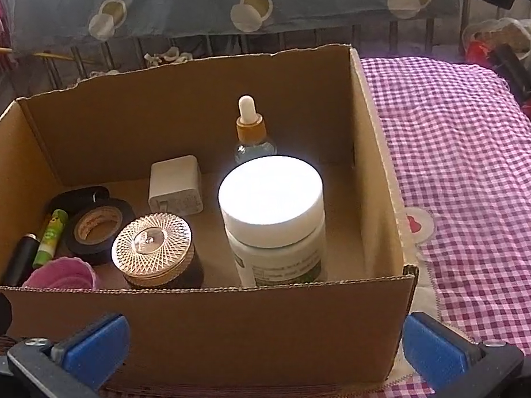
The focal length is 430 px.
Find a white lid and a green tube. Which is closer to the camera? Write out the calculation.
White lid: pixel (271, 204), depth ~ 19.5 cm
Green tube: pixel (57, 222), depth ~ 34.5 cm
Depths: 19.5 < 34.5
Closer: white lid
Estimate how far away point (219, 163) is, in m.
0.368
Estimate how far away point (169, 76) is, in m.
0.318
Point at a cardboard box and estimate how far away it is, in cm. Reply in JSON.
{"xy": [102, 131], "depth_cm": 35.2}
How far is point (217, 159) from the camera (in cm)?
36.5
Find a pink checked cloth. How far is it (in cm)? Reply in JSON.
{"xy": [518, 272], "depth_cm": 26.3}
